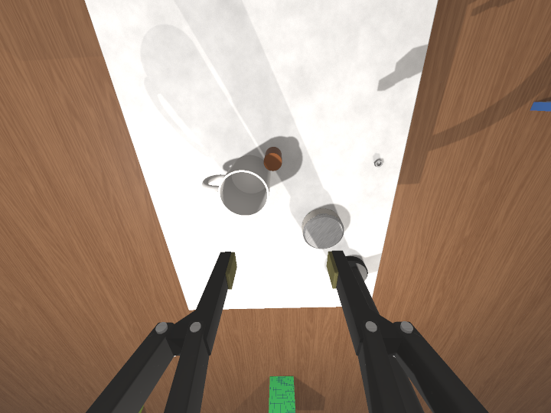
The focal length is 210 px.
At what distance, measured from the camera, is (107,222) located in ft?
4.332

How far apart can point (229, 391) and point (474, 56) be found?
3.177 meters

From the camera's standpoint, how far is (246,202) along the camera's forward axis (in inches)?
15.73

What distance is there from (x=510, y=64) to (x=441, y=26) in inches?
14.30

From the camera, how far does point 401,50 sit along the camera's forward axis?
1.085 ft

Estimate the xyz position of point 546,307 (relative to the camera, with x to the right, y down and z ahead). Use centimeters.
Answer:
(202.5, 75.3, 160.9)

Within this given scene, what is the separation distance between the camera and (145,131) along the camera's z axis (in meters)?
0.389

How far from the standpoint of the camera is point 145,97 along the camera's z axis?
36.4 cm

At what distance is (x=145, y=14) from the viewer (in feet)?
1.033

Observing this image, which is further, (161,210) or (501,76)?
(501,76)

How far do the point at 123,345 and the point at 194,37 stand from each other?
246.7 centimetres

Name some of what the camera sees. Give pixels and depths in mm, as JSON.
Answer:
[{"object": "cylinder", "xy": [272, 159], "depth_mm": 357}, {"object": "can", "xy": [322, 229], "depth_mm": 437}, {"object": "nut", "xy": [380, 163], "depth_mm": 406}, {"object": "mug", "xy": [242, 186], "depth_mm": 431}]

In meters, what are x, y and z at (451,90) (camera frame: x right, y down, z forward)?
(0.804, -0.528, 0.979)

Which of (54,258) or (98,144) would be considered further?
(54,258)

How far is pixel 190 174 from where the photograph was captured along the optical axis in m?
0.425

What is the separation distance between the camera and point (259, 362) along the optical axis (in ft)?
6.499

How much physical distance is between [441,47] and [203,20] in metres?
1.076

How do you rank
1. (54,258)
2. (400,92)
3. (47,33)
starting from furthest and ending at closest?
(54,258), (47,33), (400,92)
